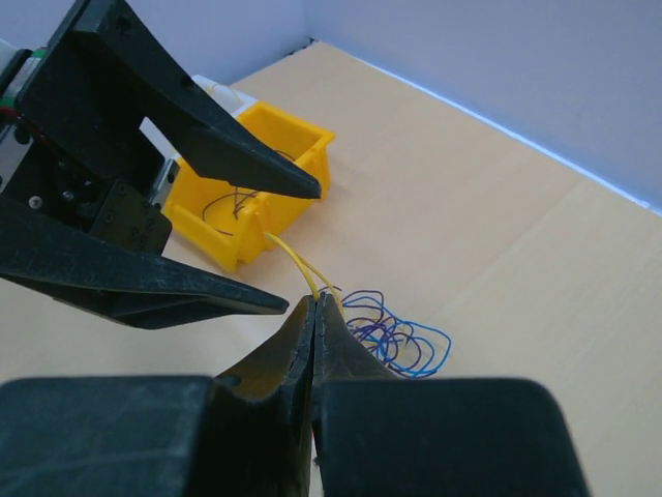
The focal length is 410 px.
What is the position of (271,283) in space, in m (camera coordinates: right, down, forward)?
(-0.064, 0.033, 0.423)

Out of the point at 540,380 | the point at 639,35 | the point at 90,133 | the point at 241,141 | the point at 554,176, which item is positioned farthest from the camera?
the point at 554,176

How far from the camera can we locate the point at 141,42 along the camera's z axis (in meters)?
0.166

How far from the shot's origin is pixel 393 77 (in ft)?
2.084

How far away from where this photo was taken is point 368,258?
1.418 ft

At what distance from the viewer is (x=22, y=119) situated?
14.3cm

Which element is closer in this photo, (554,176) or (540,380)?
(540,380)

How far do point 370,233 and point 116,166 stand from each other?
0.303m

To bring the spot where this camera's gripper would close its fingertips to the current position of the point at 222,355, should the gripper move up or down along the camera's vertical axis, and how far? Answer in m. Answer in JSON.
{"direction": "down", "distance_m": 0.078}

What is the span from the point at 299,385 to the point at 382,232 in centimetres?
38.6

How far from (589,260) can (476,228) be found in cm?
11.3

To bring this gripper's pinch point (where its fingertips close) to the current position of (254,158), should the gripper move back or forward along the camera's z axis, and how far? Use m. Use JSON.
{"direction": "forward", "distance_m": 0.051}

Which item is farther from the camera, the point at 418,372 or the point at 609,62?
the point at 609,62

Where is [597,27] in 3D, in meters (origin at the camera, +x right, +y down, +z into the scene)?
(0.254, -0.216, 0.389)

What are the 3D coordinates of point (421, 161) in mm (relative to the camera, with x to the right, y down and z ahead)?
(111, -114, 515)

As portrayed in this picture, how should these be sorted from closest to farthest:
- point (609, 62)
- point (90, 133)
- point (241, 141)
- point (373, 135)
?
point (90, 133), point (241, 141), point (609, 62), point (373, 135)

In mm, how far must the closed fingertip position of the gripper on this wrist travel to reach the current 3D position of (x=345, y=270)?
277

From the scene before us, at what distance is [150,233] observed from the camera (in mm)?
209

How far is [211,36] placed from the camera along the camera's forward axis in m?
0.650

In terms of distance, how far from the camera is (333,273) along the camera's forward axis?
1.391 ft

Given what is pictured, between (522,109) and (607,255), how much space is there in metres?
0.209

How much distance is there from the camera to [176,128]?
194 millimetres

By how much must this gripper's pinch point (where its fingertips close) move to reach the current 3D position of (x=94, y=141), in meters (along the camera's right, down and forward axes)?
(-0.095, -0.065, 0.020)

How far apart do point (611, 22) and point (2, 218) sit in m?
0.487

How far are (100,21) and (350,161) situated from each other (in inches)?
15.43

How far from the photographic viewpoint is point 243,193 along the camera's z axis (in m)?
0.502

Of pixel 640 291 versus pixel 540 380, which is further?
pixel 640 291
